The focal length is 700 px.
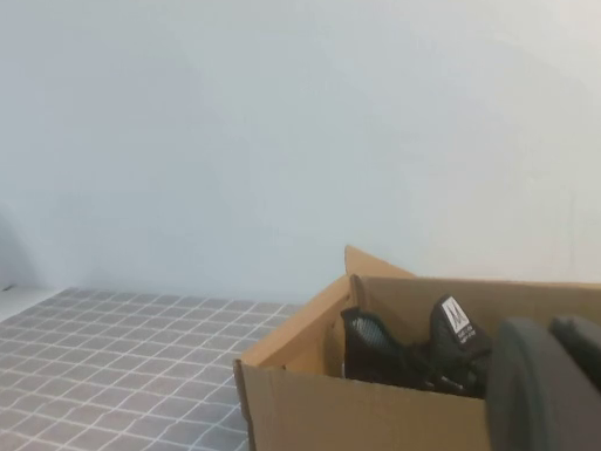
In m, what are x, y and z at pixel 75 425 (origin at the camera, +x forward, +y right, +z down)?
(0.773, -0.249, 0.222)

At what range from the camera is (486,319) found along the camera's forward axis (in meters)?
0.668

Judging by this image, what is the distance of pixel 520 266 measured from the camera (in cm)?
85.2

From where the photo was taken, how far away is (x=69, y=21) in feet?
3.446

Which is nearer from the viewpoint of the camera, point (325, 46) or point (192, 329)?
point (325, 46)

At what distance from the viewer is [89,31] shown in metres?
1.040

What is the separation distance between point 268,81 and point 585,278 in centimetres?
45.6

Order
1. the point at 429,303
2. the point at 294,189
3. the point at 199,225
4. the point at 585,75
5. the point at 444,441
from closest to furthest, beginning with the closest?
the point at 444,441 → the point at 429,303 → the point at 585,75 → the point at 294,189 → the point at 199,225

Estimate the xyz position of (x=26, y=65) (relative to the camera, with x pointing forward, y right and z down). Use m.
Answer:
(1.120, -0.438, -0.257)

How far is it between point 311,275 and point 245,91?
0.891 feet

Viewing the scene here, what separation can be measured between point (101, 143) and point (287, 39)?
37.5 centimetres

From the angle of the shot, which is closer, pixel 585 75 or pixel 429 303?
pixel 429 303

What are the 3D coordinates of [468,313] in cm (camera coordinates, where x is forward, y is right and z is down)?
(67.6, 15.8, 8.3)

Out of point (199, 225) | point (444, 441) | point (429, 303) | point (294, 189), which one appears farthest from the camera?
point (199, 225)

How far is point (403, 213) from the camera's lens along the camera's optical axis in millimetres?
903

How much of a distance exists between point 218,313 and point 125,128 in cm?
31.6

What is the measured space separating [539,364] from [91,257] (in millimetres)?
1182

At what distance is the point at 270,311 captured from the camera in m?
1.019

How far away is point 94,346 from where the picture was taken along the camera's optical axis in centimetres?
98.8

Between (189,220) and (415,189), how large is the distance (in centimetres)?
36.7

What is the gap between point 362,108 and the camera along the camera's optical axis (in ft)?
2.903

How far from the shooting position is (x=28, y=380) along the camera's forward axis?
90.8cm

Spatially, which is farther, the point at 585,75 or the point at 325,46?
the point at 325,46
